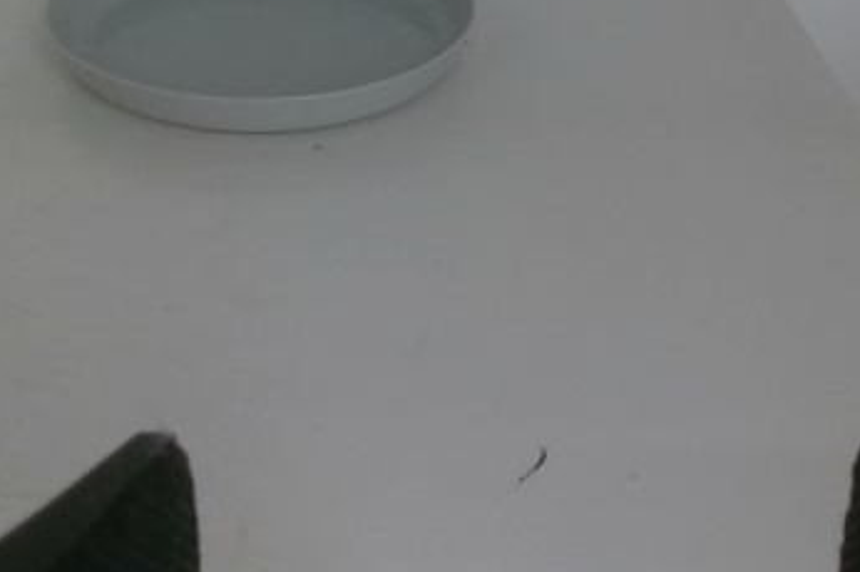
the grey bowl at (262, 23) ahead of fingertips along the gripper's axis - 42.3 cm
the grey bowl at (262, 23) sideways distance from gripper - 10.5 cm left
